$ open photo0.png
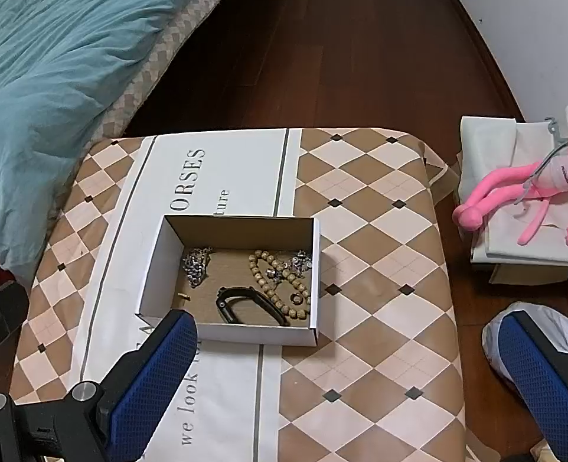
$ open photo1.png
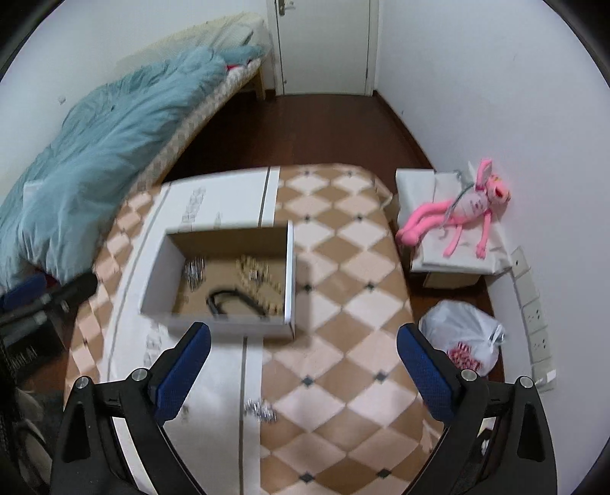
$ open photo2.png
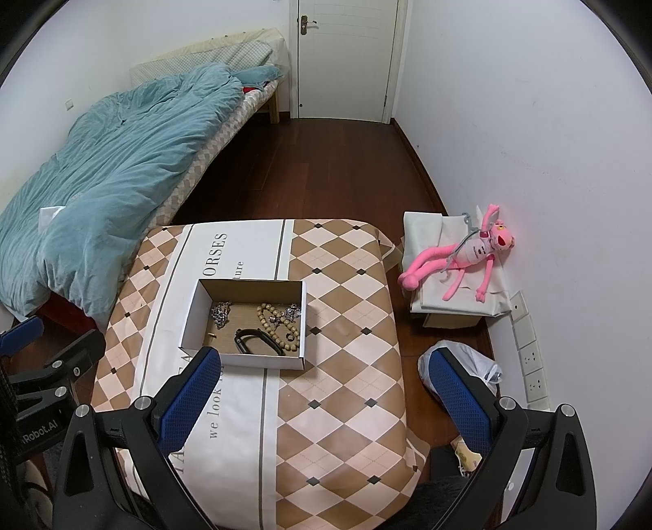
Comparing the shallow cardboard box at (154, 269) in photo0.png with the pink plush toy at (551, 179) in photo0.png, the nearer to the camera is the shallow cardboard box.
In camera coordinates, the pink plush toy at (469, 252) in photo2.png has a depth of 75 centimetres.
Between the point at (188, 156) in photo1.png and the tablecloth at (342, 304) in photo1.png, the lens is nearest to the tablecloth at (342, 304) in photo1.png.
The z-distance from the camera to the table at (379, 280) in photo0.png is 40 centimetres.
